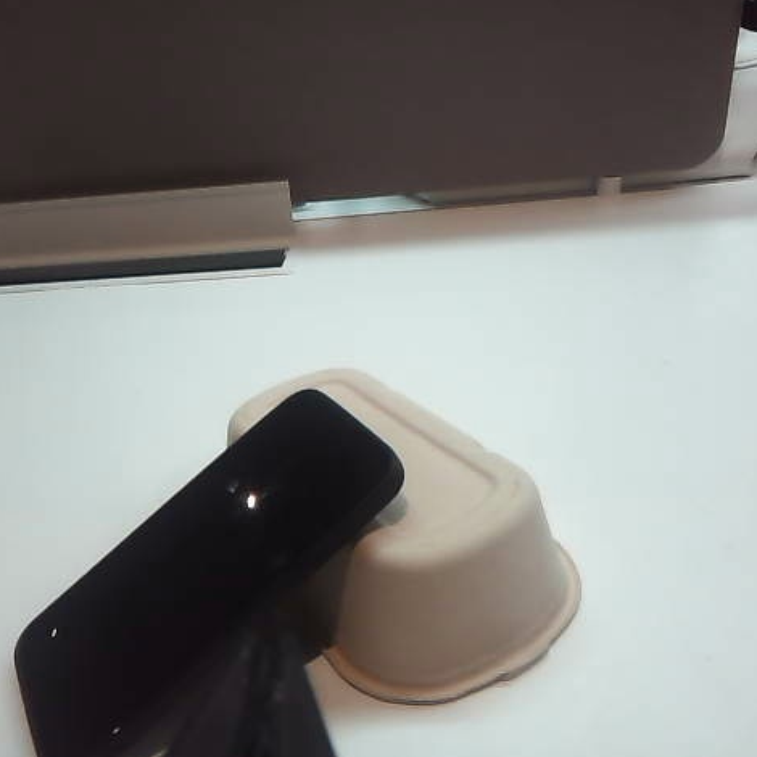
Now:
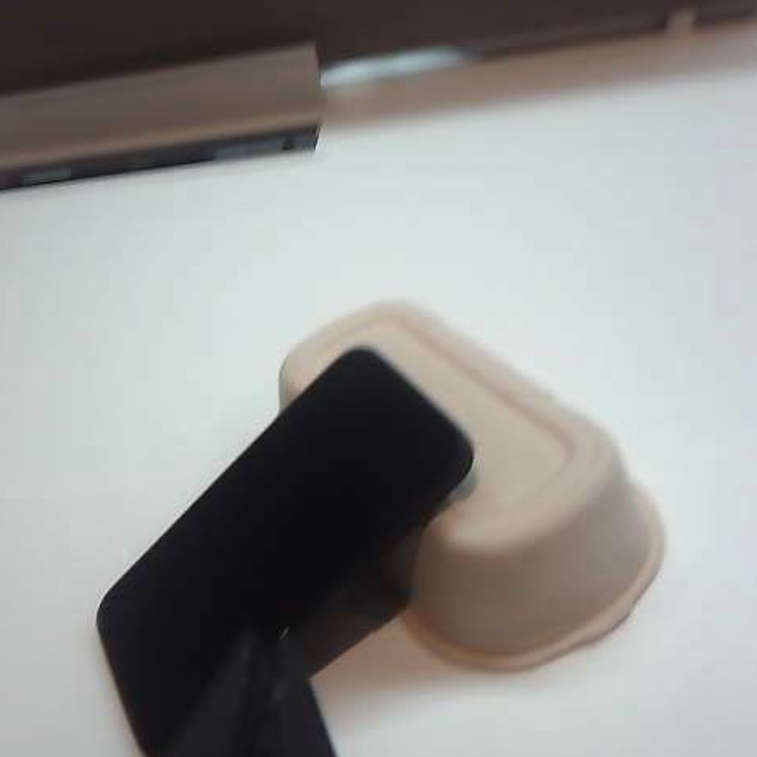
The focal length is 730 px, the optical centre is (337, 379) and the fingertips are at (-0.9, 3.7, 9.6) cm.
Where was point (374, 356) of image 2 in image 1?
[319, 393]
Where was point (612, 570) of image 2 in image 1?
[530, 606]
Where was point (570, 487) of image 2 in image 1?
[492, 512]
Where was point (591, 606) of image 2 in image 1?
[510, 641]
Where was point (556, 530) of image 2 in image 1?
[478, 549]
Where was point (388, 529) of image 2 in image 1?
[319, 542]
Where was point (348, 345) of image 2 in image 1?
[296, 391]
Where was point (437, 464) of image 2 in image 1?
[371, 479]
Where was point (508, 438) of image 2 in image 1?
[437, 476]
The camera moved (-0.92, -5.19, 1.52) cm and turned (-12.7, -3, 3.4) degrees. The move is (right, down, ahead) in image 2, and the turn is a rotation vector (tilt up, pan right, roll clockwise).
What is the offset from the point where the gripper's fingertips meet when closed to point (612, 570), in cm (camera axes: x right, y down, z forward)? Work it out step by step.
Same point in image 1: (530, 606)
Lens distortion: small
With the camera's turn undone = (530, 606) rotated by (12.7, 3, -3.4) degrees = (571, 427)
Shift in y = 427 - 570 = -143 px
Pixels from centre = 427 - 379 = 48 px
Depth = (focal length * move down - pixels from centre * move ahead) / shift = (730 * (-5.19) - 48 * 1.52) / (-143) = (-3788.7 - 72.96) / (-143) = -3861.66 / (-143) = 27.0 cm
Right of the camera = (x - centre x) * depth / focal length = (612 - 337) * 27.0 / 730 = 10.2 cm
Down from the camera = (y - centre y) * depth / focal length = (570 - 379) * 27.0 / 730 = 7.1 cm
Offset = (right, down, depth) - fingertips = (10.2, 7.1, 27.0) - (-0.9, 3.7, 9.6) = (11.1, 3.4, 17.4) cm
Between the fingers? no
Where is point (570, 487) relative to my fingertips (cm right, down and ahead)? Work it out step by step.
Same point in image 1: (492, 512)
Lens distortion: small
With the camera's turn undone = (492, 512) rotated by (12.7, 3, -3.4) degrees = (533, 339)
Shift in y = 339 - 487 = -148 px
Pixels from centre = 339 - 379 = -40 px
Depth = (focal length * move down - pixels from centre * move ahead) / shift = (730 * (-5.19) - (-40) * 1.52) / (-148) = (-3788.7 - (-60.8)) / (-148) = -3727.9 / (-148) = 25.2 cm
Right of the camera = (x - centre x) * depth / focal length = (570 - 337) * 25.2 / 730 = 8.0 cm
Down from the camera = (y - centre y) * depth / focal length = (487 - 379) * 25.2 / 730 = 3.7 cm
Offset = (right, down, depth) - fingertips = (8.0, 3.7, 25.2) - (-0.9, 3.7, 9.6) = (8.9, 0.0, 15.6) cm
Between the fingers? no
